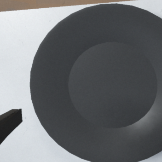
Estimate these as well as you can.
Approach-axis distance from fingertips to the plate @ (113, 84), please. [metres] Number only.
0.089
